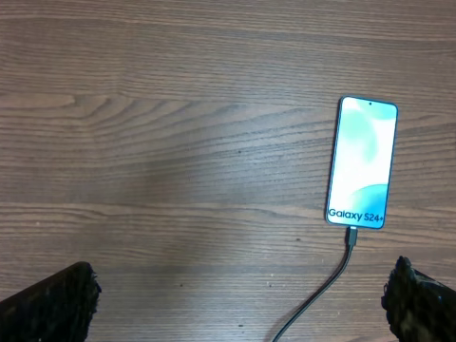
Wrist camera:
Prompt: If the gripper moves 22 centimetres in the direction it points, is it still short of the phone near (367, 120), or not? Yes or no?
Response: Yes.

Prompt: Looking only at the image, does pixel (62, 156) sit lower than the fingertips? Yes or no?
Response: No.

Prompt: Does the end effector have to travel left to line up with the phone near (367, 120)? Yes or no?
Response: No.

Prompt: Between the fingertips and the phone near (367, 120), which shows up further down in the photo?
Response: The fingertips.

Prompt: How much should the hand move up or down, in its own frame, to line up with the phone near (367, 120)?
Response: Down: 3.9 centimetres.

